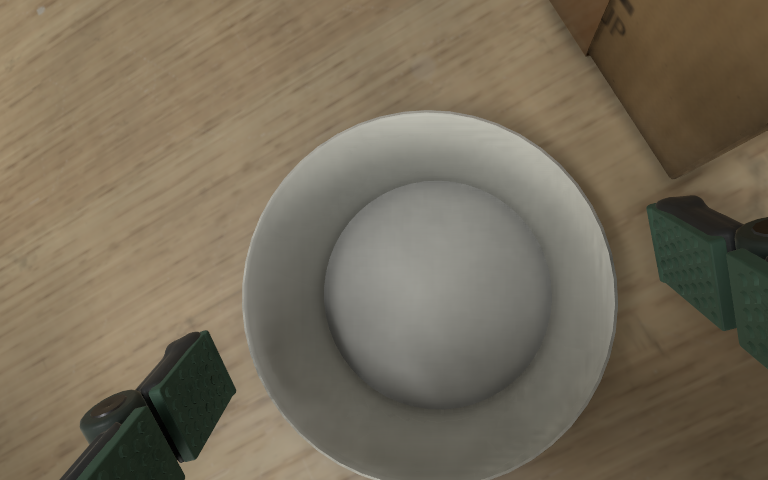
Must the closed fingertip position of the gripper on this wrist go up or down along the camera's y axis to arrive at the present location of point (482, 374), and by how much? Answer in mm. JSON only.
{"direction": "down", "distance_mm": 33}

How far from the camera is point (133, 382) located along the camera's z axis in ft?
0.790

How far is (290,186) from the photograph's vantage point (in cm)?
18.0

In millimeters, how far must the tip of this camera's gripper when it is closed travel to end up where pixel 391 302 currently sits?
54

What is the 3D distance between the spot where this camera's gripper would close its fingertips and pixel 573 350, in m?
0.053

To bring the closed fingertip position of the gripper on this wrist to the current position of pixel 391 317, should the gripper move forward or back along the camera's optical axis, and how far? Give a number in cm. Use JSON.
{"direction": "forward", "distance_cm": 5.2}

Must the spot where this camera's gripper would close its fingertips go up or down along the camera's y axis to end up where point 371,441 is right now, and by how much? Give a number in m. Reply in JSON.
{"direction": "down", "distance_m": 0.047}

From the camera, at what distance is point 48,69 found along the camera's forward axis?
0.264m

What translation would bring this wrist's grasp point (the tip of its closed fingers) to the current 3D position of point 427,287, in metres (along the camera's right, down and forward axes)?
(0.005, -0.001, 0.051)

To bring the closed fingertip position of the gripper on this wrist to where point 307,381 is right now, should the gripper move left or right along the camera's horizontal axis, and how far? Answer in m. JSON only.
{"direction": "left", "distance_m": 0.040}

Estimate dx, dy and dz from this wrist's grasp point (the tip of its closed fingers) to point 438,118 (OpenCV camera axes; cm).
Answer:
(0.5, -5.9, 0.3)

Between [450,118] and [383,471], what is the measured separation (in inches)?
4.39

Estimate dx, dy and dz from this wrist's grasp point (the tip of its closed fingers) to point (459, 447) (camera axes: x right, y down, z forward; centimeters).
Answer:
(1.2, 4.9, 1.1)

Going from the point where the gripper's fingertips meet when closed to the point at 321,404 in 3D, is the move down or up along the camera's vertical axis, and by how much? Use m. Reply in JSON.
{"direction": "down", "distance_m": 0.037}

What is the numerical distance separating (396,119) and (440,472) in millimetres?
111

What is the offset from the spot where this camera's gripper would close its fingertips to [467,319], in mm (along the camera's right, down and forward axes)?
(21, 11, 47)

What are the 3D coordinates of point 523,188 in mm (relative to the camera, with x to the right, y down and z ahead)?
(50, -18, 192)

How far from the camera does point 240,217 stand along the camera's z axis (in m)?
0.239

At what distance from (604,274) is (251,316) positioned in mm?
111

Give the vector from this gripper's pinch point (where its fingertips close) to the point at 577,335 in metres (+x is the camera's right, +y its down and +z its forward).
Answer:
(0.051, 0.011, 0.009)
